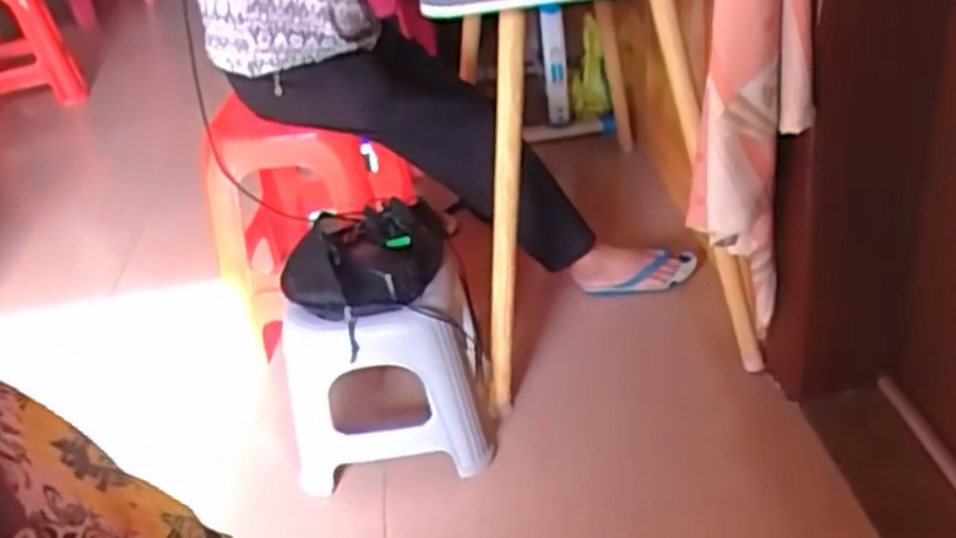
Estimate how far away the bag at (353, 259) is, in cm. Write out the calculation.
Endpoints: (280, 277), (446, 242)
True size ≈ 26.3 cm
Size in pixels = √((446 − 280)² + (277 − 242)²) = 170 px
Focal length ≈ 870 px
Distance = focal length × true size ÷ size in pixels = 870 × 26.3 ÷ 170 = 134.6 cm
